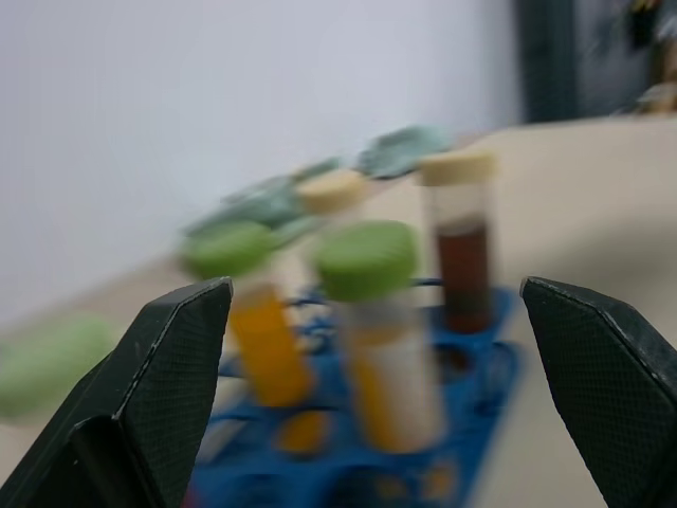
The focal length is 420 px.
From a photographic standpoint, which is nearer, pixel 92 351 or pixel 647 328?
pixel 647 328

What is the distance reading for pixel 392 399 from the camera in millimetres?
139

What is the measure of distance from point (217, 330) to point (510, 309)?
6.35 inches

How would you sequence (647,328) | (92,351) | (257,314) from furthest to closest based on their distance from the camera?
(257,314), (92,351), (647,328)

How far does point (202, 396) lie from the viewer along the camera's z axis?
0.079 meters

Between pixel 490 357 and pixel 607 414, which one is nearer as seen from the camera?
pixel 607 414

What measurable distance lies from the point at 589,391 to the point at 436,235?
119 millimetres

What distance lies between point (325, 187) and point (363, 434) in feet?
0.372

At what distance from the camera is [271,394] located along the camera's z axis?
0.183m

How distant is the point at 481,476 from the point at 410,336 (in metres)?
0.084

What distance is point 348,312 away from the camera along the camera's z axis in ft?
0.418

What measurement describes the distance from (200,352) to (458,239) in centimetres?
13.3

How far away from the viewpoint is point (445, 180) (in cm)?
17.6

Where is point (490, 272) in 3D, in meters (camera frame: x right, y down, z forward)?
(0.070, 0.008, 0.193)

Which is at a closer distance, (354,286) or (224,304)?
(224,304)

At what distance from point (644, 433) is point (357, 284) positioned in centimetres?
7.4

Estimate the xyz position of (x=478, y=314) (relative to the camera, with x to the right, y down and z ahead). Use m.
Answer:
(0.064, 0.028, 0.192)

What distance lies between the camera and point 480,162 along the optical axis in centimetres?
17.3

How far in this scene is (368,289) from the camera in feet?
0.396

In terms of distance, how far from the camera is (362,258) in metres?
0.120

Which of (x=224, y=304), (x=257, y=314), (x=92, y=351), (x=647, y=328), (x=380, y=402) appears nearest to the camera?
(x=647, y=328)

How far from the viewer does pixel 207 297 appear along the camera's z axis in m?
0.085

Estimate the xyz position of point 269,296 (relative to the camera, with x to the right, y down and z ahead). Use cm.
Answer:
(-2.8, 1.7, 17.0)
